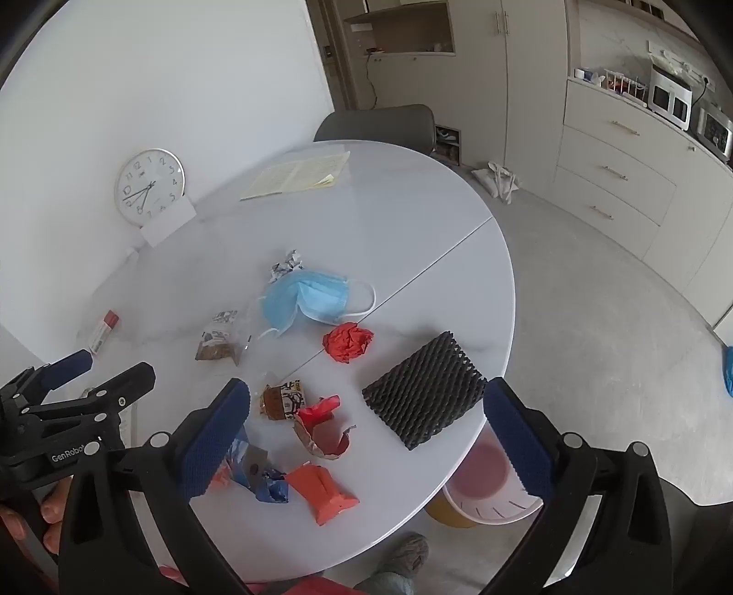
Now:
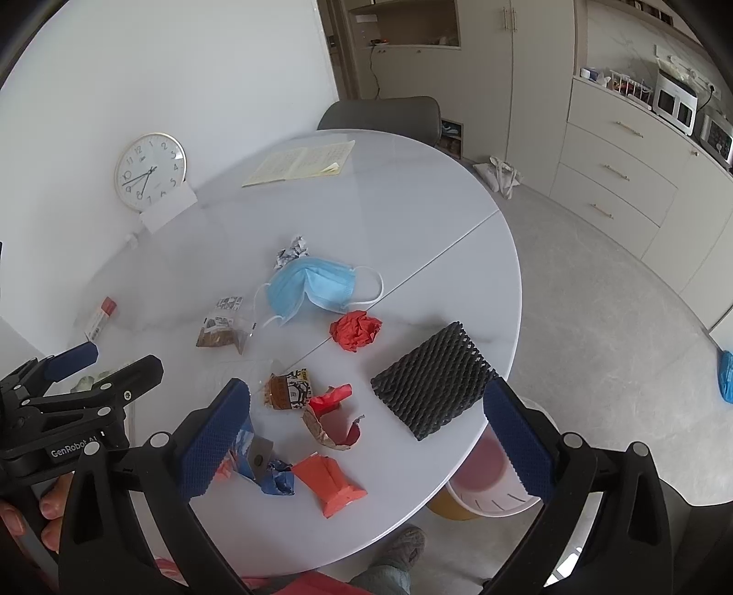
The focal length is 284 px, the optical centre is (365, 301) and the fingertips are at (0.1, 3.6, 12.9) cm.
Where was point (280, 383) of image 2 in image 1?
[274, 394]
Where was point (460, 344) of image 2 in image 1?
[451, 353]
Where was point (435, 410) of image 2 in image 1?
[425, 420]
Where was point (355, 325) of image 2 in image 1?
[346, 337]
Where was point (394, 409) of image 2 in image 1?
[385, 419]
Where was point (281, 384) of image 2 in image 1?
[275, 395]
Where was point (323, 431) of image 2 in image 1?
[312, 441]
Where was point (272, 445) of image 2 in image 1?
[267, 454]
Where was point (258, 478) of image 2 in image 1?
[252, 486]
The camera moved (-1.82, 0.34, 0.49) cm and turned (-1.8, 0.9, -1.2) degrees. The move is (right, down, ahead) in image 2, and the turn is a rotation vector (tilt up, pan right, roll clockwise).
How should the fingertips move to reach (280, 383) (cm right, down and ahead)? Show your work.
Same point in image 1: (274, 394)
Lens distortion: too large to triangulate
Depth by eye ≈ 33.9 cm
Right of the camera ≈ -10.8 cm
Down from the camera ≈ 10.4 cm
From the fingertips = (right, down, depth) − fingertips = (-10.8, 10.4, 33.9) − (0.1, 3.6, 12.9) = (-10.9, 6.8, 21.0) cm
Is that point where the fingertips would close? no
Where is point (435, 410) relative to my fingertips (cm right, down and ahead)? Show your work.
Same point in image 1: (425, 420)
Lens distortion: small
Corrected for the turn = (425, 420) rotated by (1.8, -0.9, 1.2) degrees = (417, 410)
Shift in x = 417 − 435 = -18 px
Pixels from centre = 417 − 365 = 52 px
Depth = (focal length × move right − pixels from centre × move ahead) / shift = (284 × (-1.82) − 52 × 0.49) / (-18) = (-516.88 − 25.48) / (-18) = -542.36 / (-18) = 30.1 cm
Right of the camera ≈ 8.0 cm
Down from the camera ≈ 12.5 cm
From the fingertips = (right, down, depth) − fingertips = (8.0, 12.5, 30.1) − (0.1, 3.6, 12.9) = (7.9, 8.9, 17.2) cm
Is that point where the fingertips would close? no
